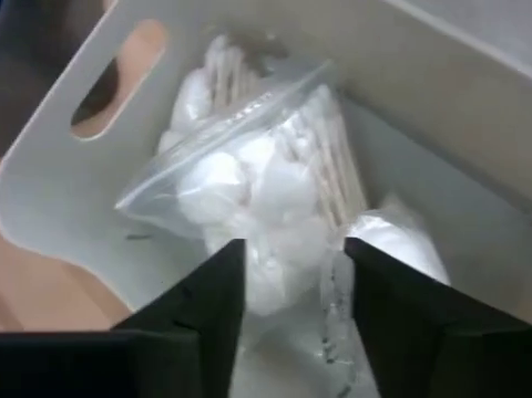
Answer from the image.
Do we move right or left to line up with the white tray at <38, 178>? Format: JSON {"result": "left"}
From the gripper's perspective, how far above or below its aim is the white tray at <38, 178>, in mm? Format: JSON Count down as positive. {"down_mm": -13}
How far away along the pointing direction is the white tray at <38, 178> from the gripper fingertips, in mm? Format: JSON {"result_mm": 38}
